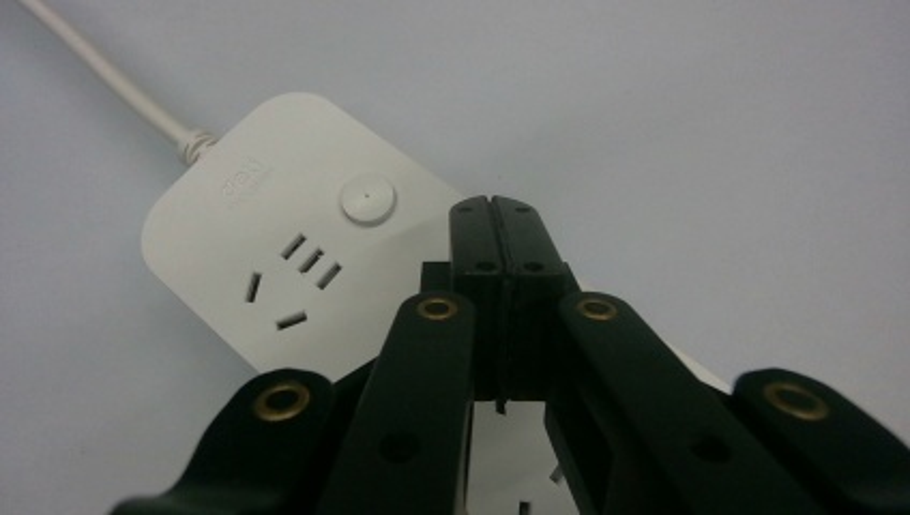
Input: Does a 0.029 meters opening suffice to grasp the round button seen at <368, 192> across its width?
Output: Yes.
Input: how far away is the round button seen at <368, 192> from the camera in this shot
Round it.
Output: 12 centimeters.
